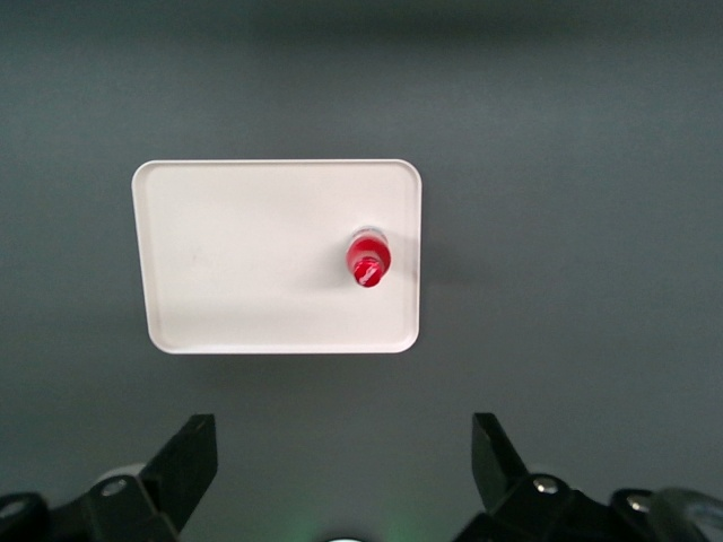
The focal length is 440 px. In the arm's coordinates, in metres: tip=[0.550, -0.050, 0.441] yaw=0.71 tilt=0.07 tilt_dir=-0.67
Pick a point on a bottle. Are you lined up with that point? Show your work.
Bottle: at (367, 259)
Going straight down, the gripper lands at: (354, 269)
Error right in the image ≈ 0.013 m
Error up in the image ≈ 0.010 m
Image right, in the arm's axes = (cos(yaw), sin(yaw)) = (cos(0.71), sin(0.71)) = (0.758, 0.652)
Image up, in the arm's axes = (-sin(yaw), cos(yaw)) = (-0.652, 0.758)
Move = error right * image right + error up * image up = 0.013 * (0.758, 0.652) + 0.010 * (-0.652, 0.758) = (0.003, 0.016) m
New position = tip + move = (0.550, -0.050) + (0.003, 0.016) = (0.553, -0.034) m
Length of the move = sqrt(0.003^2 + 0.016^2) = 0.016 m
Lined up (within 0.02 m)? 0.016 < 0.02, so yes
